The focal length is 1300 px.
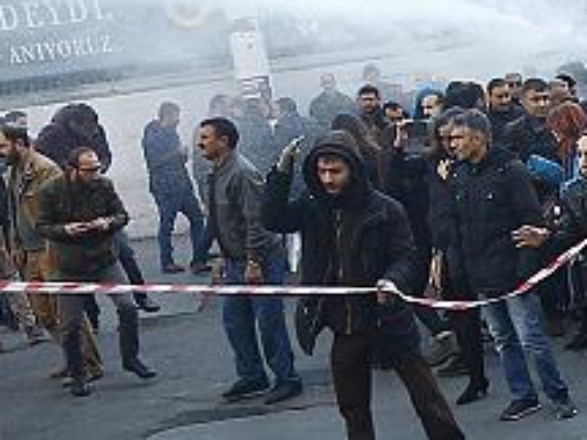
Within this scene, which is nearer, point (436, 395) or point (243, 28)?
point (436, 395)

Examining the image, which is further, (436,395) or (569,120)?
(569,120)

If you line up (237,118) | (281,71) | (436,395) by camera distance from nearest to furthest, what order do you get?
(436,395)
(237,118)
(281,71)

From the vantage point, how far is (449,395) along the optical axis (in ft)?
25.2

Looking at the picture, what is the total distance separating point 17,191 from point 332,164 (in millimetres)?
3544

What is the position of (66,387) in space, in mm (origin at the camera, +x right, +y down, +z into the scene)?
(-1511, 1113, 8649)

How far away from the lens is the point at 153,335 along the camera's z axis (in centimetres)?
998

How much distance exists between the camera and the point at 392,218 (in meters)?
5.99

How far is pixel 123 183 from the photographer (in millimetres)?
15118

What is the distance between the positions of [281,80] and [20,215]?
837 centimetres

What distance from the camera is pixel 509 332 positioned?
6984mm

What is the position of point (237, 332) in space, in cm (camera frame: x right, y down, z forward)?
(-34, 69, 796)

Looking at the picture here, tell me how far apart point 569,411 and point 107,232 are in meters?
3.09

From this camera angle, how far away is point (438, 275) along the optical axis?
7511mm

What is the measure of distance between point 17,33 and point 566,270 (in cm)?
839

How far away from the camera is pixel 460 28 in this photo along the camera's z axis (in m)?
19.1

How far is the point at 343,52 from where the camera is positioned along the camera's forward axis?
1740 centimetres

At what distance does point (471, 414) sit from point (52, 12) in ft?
30.7

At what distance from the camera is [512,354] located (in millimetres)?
6983

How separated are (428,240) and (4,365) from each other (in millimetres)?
3245

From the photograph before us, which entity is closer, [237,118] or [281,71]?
[237,118]

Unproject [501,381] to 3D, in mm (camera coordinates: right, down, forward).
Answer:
(1254, 976, 7832)

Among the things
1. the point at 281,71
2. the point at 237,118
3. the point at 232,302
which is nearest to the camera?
the point at 232,302
